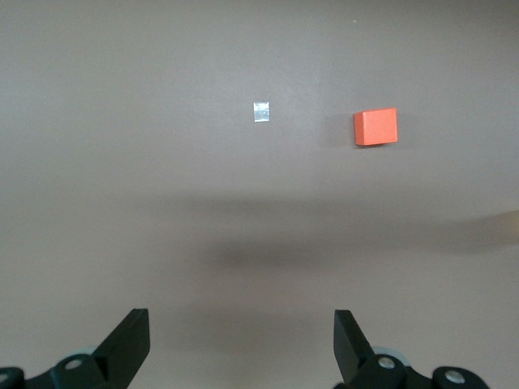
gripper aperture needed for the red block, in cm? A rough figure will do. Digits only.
6
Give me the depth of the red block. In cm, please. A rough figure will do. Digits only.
45
